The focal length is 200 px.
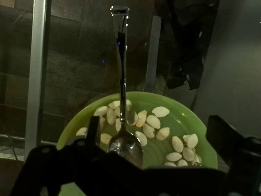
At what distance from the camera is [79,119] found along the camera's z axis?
0.218m

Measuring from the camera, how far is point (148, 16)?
22.3cm

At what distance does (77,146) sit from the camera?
11.0 centimetres

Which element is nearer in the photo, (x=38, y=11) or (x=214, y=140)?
(x=214, y=140)

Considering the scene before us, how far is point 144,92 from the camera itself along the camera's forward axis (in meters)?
0.214

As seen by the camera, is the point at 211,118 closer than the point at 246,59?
Yes

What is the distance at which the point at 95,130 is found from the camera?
13.2 centimetres

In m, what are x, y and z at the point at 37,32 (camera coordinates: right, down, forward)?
(-0.111, -0.078, 0.232)

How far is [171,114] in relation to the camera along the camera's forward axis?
0.233 metres

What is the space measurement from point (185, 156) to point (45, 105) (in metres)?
0.188

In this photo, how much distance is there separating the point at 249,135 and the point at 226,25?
0.134 meters

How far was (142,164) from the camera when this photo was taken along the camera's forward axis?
225 mm

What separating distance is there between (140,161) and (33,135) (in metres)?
0.144

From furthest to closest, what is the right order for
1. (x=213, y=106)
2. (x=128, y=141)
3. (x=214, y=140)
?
(x=213, y=106) > (x=128, y=141) > (x=214, y=140)

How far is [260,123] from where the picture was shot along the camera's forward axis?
0.250 m

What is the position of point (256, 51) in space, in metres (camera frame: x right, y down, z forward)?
(0.140, -0.052, 0.234)

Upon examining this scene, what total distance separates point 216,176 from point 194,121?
0.133 metres

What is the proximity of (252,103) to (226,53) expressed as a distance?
68mm

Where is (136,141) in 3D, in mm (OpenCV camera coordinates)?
(6, 47, 221)

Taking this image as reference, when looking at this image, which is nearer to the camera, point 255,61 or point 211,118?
point 211,118

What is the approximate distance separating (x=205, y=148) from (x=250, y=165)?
0.476 ft

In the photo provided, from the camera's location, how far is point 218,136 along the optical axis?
0.147 metres

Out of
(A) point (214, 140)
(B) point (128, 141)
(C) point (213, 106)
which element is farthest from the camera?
(C) point (213, 106)
